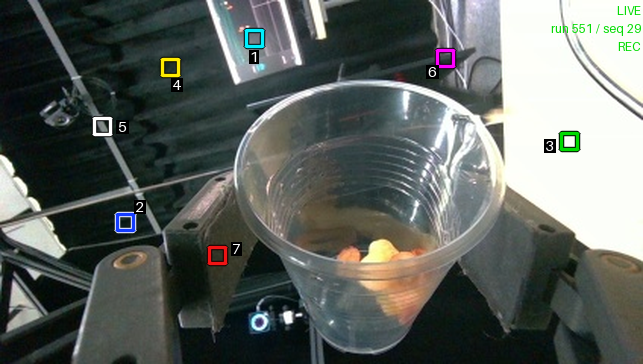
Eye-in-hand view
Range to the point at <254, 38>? ~1.64 m.
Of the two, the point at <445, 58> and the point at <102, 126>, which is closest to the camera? The point at <445, 58>.
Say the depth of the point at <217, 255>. ~0.08 m.
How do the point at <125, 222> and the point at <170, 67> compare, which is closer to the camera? The point at <170, 67>.
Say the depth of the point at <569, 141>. ~0.32 m.
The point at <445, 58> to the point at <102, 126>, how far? ~2.11 m.
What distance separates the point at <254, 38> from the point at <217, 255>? ~1.76 m.
